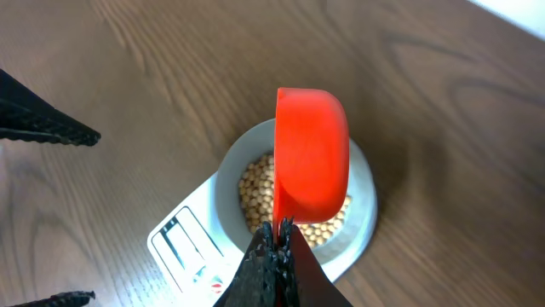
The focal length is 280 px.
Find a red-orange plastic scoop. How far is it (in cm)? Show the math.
Location: (311, 132)
Endpoints: (310, 222), (313, 89)
Span in the image = sqrt((313 - 310)^2 + (222 - 89)^2) = 133 px
True span ≈ 5.7 cm
Distance = focal length * true span / span in the image = 280 * 5.7 / 133 = 12.0 cm
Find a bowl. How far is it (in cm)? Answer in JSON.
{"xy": [254, 144], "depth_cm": 24.4}
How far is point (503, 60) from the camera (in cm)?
29.7
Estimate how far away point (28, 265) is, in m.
0.320
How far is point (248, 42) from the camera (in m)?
0.365
